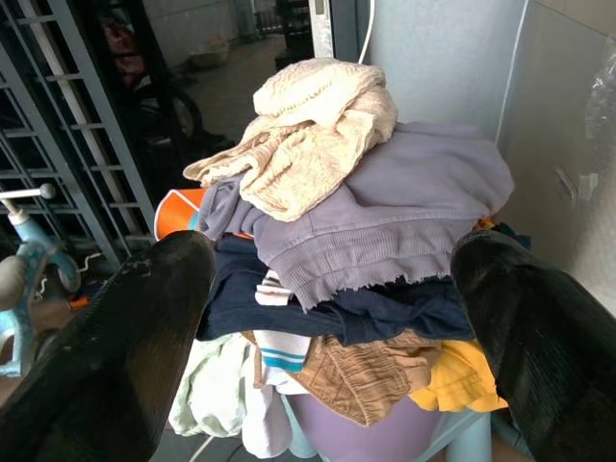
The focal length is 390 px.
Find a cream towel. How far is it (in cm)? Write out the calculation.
Position in the image: (325, 110)
Opposite edges: (241, 192), (373, 66)
Size in the image = √((373 - 241)² + (192 - 66)²) = 182 px
Real size ≈ 17.5 cm
Depth = focal length · real size / size in the image = 390 · 17.5 / 182 = 37.5 cm
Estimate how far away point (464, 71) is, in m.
0.981
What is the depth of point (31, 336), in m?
1.108
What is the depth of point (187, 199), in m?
0.457
